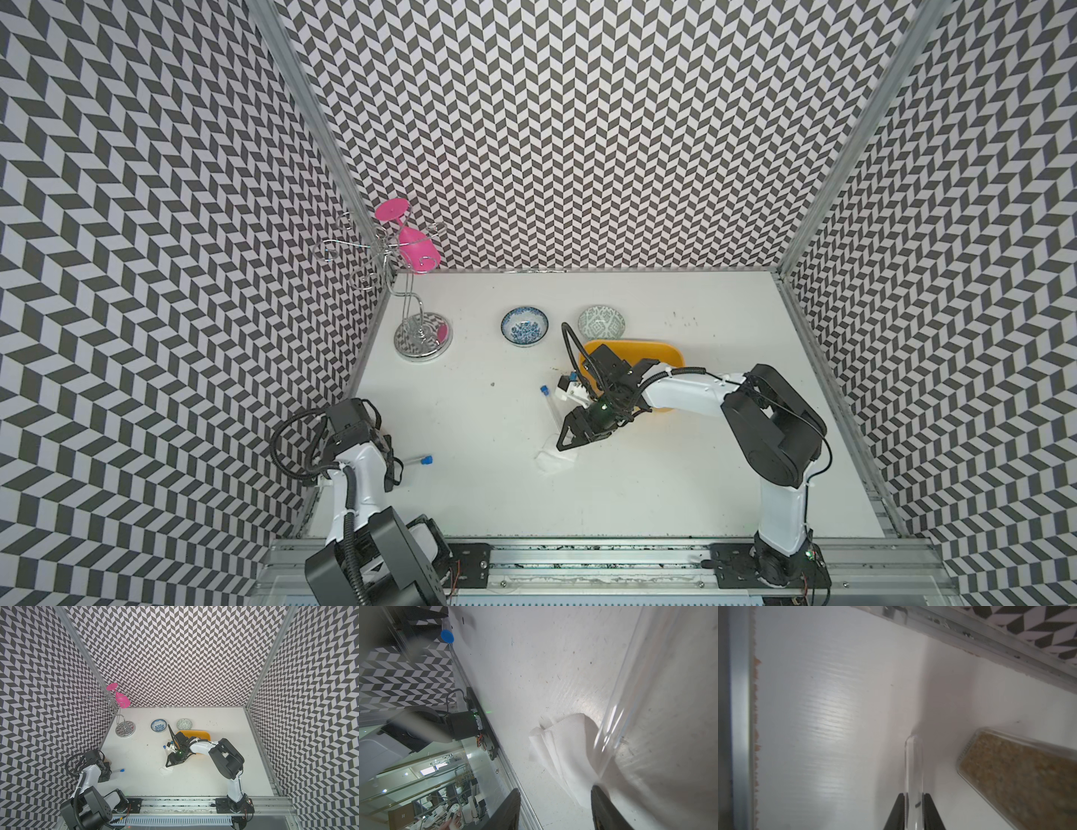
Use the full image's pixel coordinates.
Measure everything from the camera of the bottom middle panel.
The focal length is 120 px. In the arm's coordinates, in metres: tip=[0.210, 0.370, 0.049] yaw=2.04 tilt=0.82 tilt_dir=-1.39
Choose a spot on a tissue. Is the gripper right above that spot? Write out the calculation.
Tissue: pixel (565, 745)
Going straight down, the gripper lands at: (574, 773)
Gap right in the image ≈ -0.011 m
Gap up in the image ≈ 0.023 m
Image right, in the arm's axes = (cos(yaw), sin(yaw)) = (cos(2.04), sin(2.04)) = (-0.452, 0.892)
Image up, in the arm's axes = (-sin(yaw), cos(yaw)) = (-0.892, -0.452)
Move = gap right × image right + gap up × image up = -0.011 × (-0.452, 0.892) + 0.023 × (-0.892, -0.452) = (-0.016, -0.020) m
New position = tip + move = (0.210, 0.370) + (-0.016, -0.020) = (0.194, 0.350) m
Distance to move = √((-0.016)² + (-0.020)²) = 0.026 m
Lined up (within 0.02 m)? 0.026 ≥ 0.02, so no
